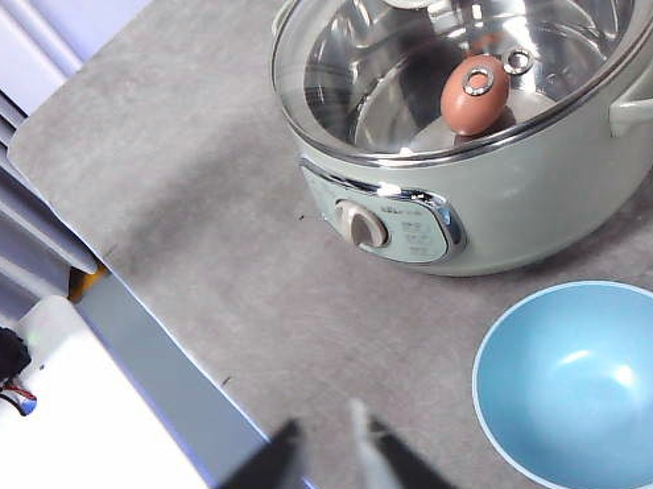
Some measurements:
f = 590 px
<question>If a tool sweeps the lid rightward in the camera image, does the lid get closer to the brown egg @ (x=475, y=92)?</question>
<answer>Yes.</answer>
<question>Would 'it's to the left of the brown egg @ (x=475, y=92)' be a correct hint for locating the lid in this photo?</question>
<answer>Yes.</answer>
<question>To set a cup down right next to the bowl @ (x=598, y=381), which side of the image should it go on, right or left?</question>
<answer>Right.</answer>
